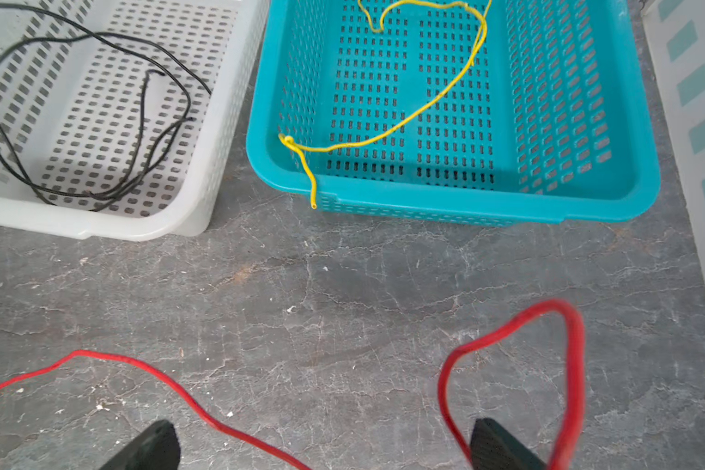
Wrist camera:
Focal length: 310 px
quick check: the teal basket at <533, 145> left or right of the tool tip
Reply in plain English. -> With the gripper as reference, the teal basket at <533, 145> sits to the right.
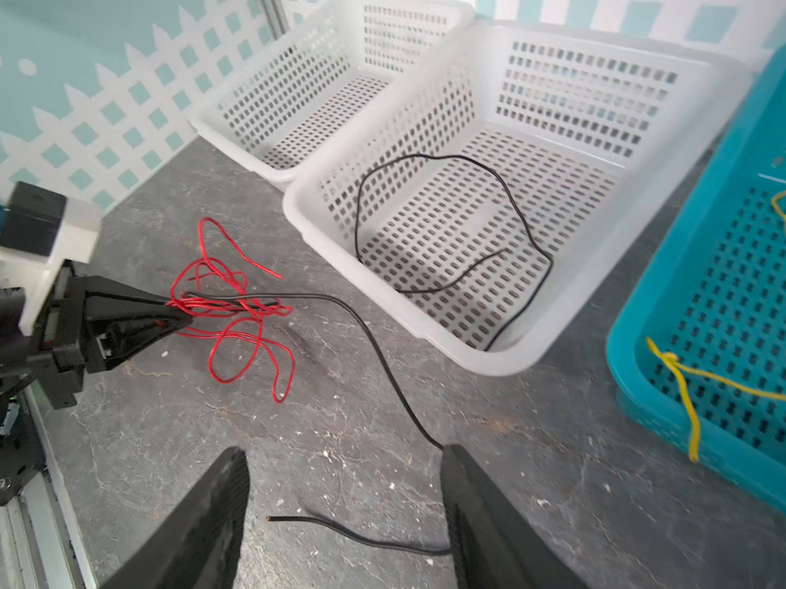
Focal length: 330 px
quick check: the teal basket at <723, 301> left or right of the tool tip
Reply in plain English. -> With the gripper as reference, the teal basket at <723, 301> sits to the right.
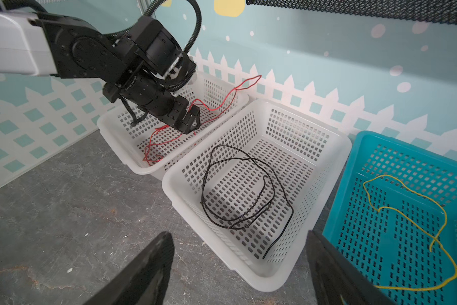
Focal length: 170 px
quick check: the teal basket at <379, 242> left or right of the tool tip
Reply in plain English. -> With the gripper as reference, the teal basket at <379, 242> sits to the right.
